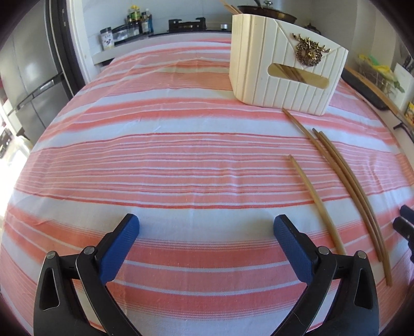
Quick one: depth of the striped cloth near (x=180, y=160)? Give it in mm. Return JSON. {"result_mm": 142}
What is the distance between the camera and the spot at (x=315, y=64)? Give it in mm. Return JSON. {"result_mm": 130}
Could you tell me how far apart the spot at (x=315, y=64) and the striped cloth near (x=180, y=160) really are? Give it in mm. Return JSON. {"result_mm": 200}
Let me know the depth of the spot at (x=285, y=199). Give it in mm. Return JSON. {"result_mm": 118}
Please compute the straight-line distance between the spot at (x=180, y=224) and the spot at (x=255, y=283). Give it in mm. Return JSON. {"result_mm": 68}
Is the spot at (x=108, y=209) farther from the camera than the spot at (x=92, y=81), or is it the other way around? Return JSON. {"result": "spot at (x=92, y=81)"}
